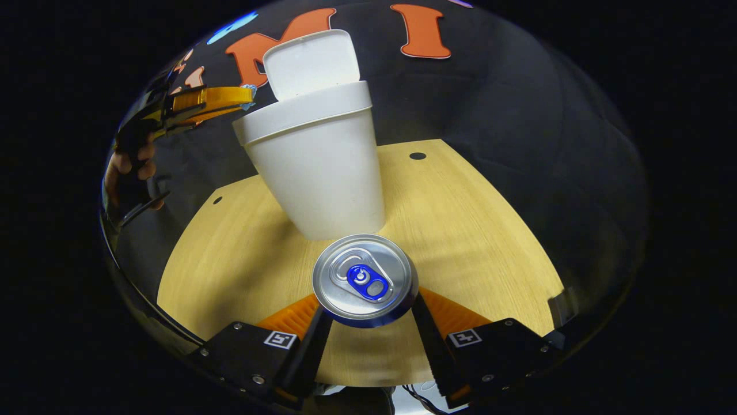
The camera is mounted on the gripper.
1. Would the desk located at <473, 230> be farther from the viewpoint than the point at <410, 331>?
Yes.
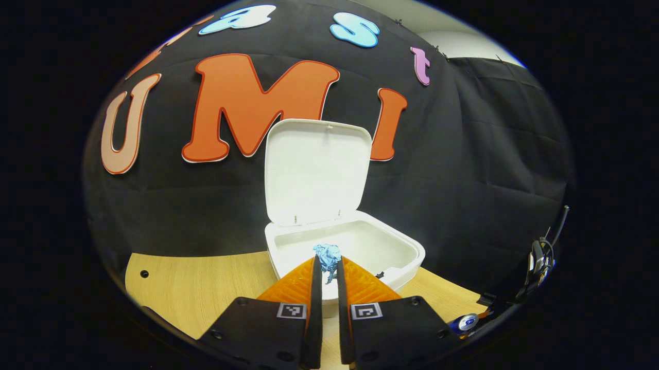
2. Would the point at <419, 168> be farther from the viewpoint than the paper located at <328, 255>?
Yes.
